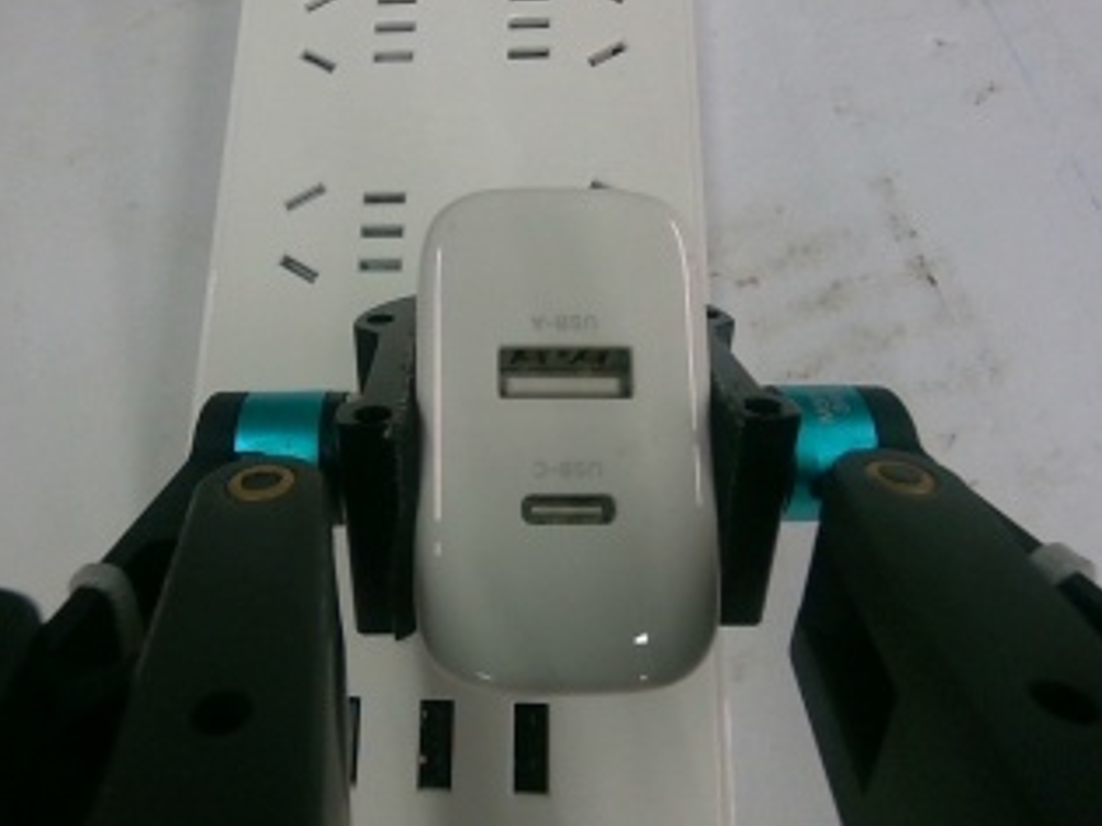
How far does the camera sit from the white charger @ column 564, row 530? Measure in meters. 0.084 meters or so.
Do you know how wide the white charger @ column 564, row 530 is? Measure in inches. 1.3 inches wide.
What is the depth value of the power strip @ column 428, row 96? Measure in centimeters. About 13.9 centimeters.
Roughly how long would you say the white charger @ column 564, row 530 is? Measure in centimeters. Roughly 5.9 centimeters at its longest.
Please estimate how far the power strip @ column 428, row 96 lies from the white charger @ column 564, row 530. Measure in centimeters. The distance is about 9.1 centimeters.
